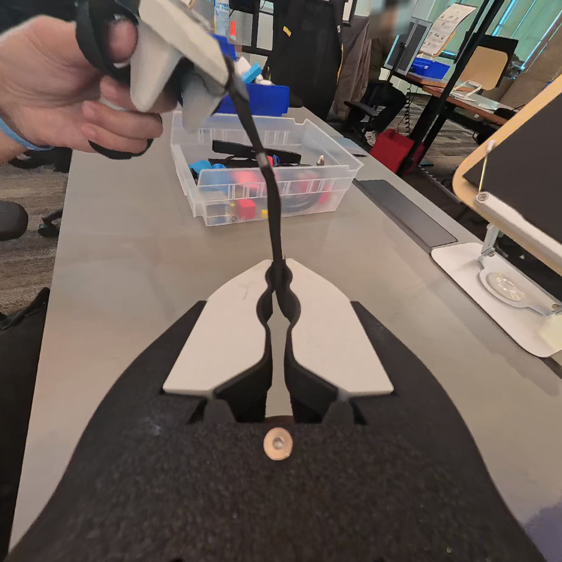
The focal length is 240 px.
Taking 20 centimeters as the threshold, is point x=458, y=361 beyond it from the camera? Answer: yes
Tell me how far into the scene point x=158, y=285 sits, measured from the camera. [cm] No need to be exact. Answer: around 30 centimeters
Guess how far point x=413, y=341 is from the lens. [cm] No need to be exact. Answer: around 32 centimeters
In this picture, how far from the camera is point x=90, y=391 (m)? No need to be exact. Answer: around 0.22 meters
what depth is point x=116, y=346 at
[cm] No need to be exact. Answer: around 25 centimeters
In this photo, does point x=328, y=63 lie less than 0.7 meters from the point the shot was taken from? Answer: no
